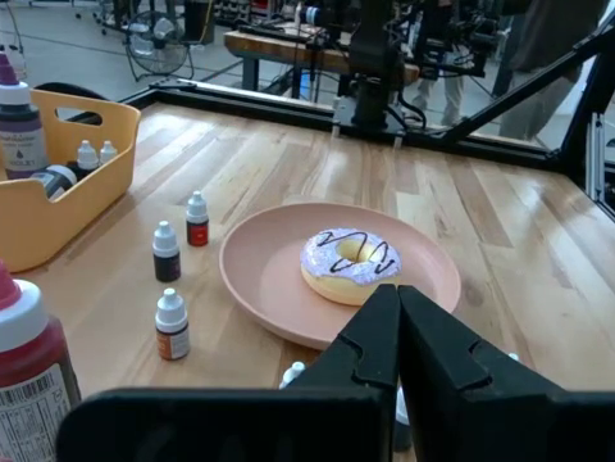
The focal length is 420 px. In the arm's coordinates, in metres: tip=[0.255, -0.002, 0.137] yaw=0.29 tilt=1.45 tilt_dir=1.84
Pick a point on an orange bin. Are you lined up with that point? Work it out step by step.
Orange bin: at (4, 212)
Where the gripper would land, going straight down: below the picture
Offset right in the picture ≈ -0.237 m
Offset up in the picture ≈ 0.155 m
Picture right, in the arm's axes = (cos(yaw), sin(yaw)) = (cos(0.29), sin(0.29)) = (0.958, 0.286)
Picture up, in the arm's axes = (-sin(yaw), cos(yaw)) = (-0.286, 0.958)
Move = offset right · picture right + offset up · picture up = -0.237 · (0.958, 0.286) + 0.155 · (-0.286, 0.958) = (-0.271, 0.081) m
New position = tip + move = (0.255, -0.002) + (-0.271, 0.081) = (-0.016, 0.079) m
Distance to move = √((-0.271)² + 0.081²) = 0.283 m
Lined up (within 0.02 m)? 0.283 ≥ 0.02, so no
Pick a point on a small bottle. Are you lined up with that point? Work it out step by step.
Small bottle: at (172, 313)
Where the gripper would land, going straight down: below the picture
Offset right in the picture ≈ -0.109 m
Offset up in the picture ≈ 0.107 m
Picture right, in the arm's axes = (cos(yaw), sin(yaw)) = (cos(0.29), sin(0.29)) = (0.958, 0.286)
Picture up, in the arm's axes = (-sin(yaw), cos(yaw)) = (-0.286, 0.958)
Move = offset right · picture right + offset up · picture up = -0.109 · (0.958, 0.286) + 0.107 · (-0.286, 0.958) = (-0.135, 0.071) m
New position = tip + move = (0.255, -0.002) + (-0.135, 0.071) = (0.120, 0.069) m
Distance to move = √((-0.135)² + 0.071²) = 0.153 m
Lined up (within 0.02 m)? 0.153 ≥ 0.02, so no
